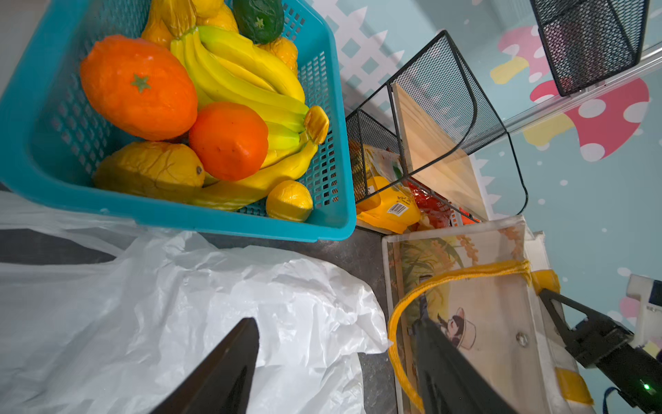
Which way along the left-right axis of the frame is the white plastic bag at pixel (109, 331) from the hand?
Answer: Left
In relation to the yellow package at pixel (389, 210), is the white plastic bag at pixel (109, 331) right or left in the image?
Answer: Left
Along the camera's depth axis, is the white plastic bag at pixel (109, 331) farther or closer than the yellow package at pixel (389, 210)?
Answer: Closer
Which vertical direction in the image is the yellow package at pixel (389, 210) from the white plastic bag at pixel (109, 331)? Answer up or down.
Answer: Up
